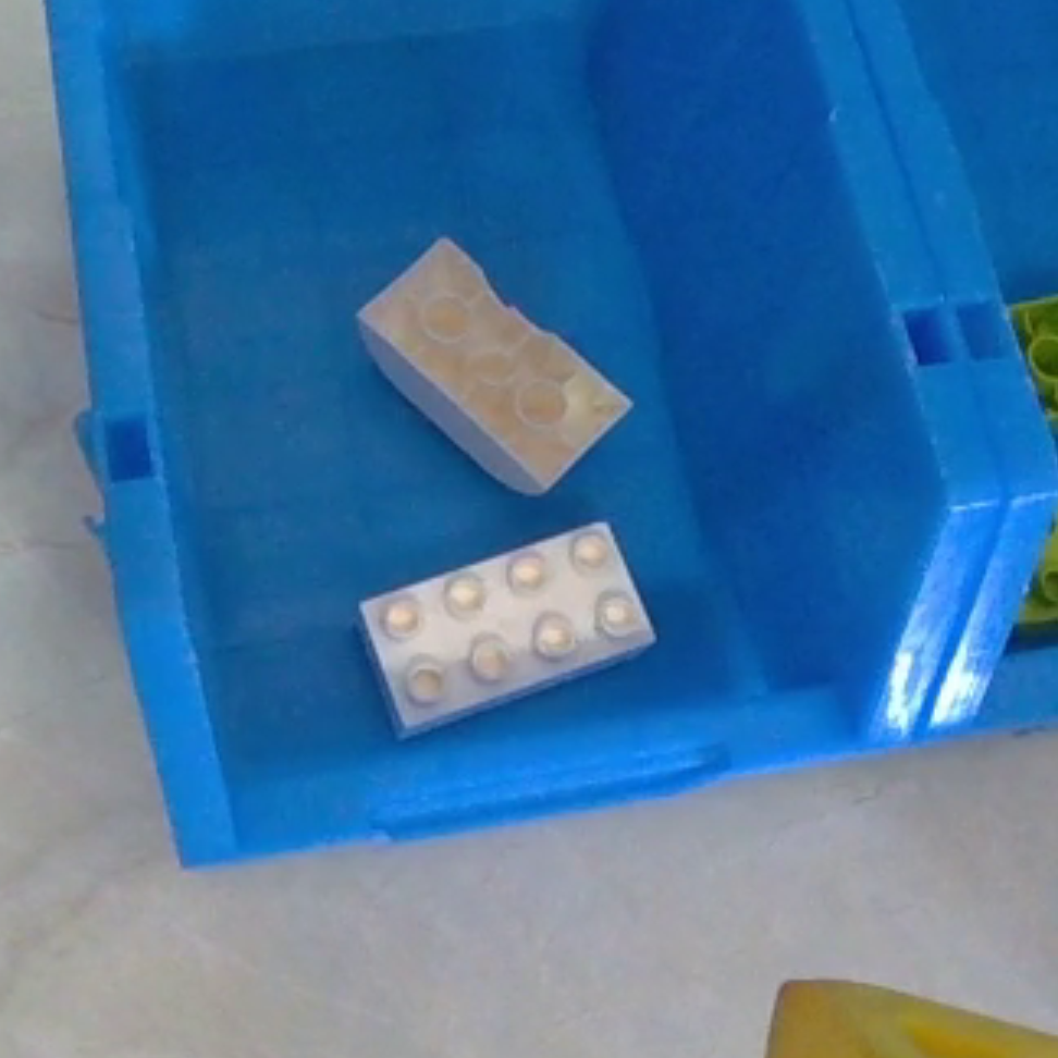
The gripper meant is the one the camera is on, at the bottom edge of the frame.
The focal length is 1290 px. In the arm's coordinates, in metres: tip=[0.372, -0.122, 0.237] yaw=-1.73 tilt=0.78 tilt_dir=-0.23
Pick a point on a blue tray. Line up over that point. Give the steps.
Blue tray: at (566, 27)
Spot straight below the gripper: (290, 1018)
Gap right in the image ≈ 0.078 m
Gap up in the image ≈ 0.270 m
Image right, in the arm's axes = (cos(yaw), sin(yaw)) = (cos(-1.73), sin(-1.73)) = (-0.159, -0.987)
Image up, in the arm's axes = (-sin(yaw), cos(yaw)) = (0.987, -0.159)
Move = gap right · image right + gap up · image up = 0.078 · (-0.159, -0.987) + 0.270 · (0.987, -0.159) = (0.254, -0.120) m
New position = tip + move = (0.372, -0.122) + (0.254, -0.120) = (0.626, -0.242) m
Length of the move = √(0.254² + (-0.120)²) = 0.281 m
Lined up before the move (within 0.02 m)? 0.281 ≥ 0.02, so no
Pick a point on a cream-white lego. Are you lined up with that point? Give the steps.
Cream-white lego: at (507, 386)
Spot straight below the gripper: (290, 1018)
Gap right in the image ≈ 0.052 m
Gap up in the image ≈ 0.146 m
Image right, in the arm's axes = (cos(yaw), sin(yaw)) = (cos(-1.73), sin(-1.73)) = (-0.159, -0.987)
Image up, in the arm's axes = (-sin(yaw), cos(yaw)) = (0.987, -0.159)
Move = gap right · image right + gap up · image up = 0.052 · (-0.159, -0.987) + 0.146 · (0.987, -0.159) = (0.136, -0.075) m
New position = tip + move = (0.372, -0.122) + (0.136, -0.075) = (0.508, -0.197) m
Length of the move = √(0.136² + (-0.075)²) = 0.155 m
Lined up (within 0.02 m)? 0.155 ≥ 0.02, so no
